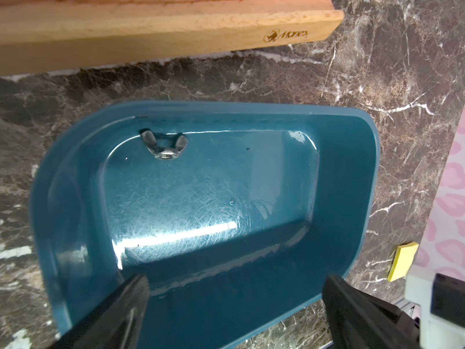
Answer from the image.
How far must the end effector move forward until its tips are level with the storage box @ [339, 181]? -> Roughly 0.126 meters.
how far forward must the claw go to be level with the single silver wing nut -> Looks like 0.077 meters.
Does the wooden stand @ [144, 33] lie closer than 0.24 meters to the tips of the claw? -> yes
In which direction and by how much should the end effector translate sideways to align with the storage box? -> Looks like 0.116 meters right.
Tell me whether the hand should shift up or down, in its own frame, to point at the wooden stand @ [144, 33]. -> Shift up.
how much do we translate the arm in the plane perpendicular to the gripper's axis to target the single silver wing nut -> It needs 0.053 meters left and 0.032 meters up.
